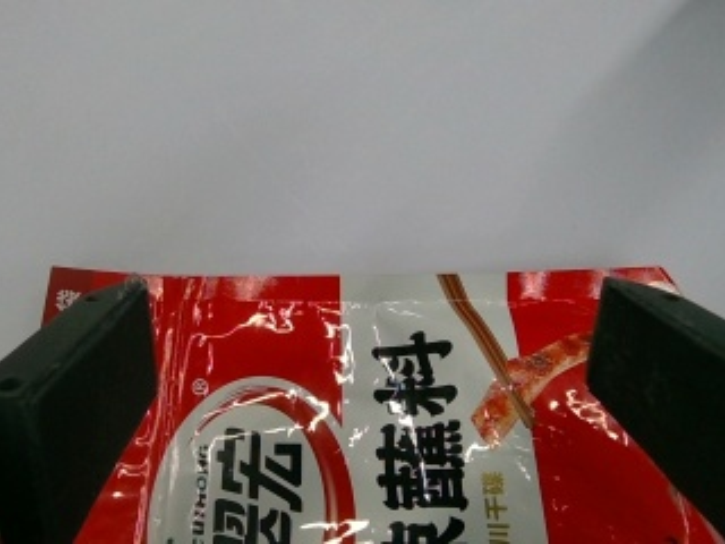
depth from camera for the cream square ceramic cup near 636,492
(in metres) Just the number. not in view
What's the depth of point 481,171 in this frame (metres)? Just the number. 0.211
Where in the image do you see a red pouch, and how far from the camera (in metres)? 381,431, 0.159 meters
